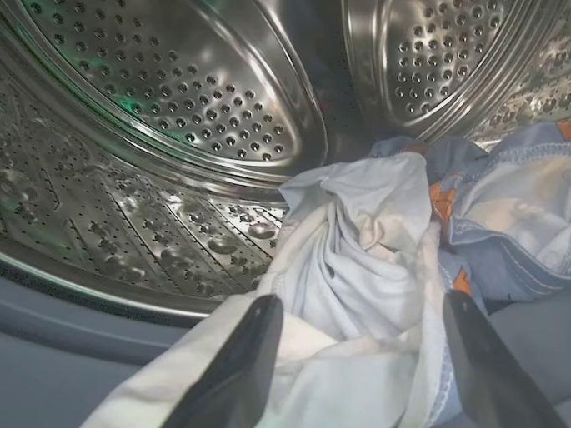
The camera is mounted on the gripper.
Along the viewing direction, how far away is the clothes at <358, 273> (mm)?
162
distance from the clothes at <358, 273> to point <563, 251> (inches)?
3.3
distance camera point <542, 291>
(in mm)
146
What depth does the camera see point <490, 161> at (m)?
0.196
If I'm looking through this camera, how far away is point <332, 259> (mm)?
171
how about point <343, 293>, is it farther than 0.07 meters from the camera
yep
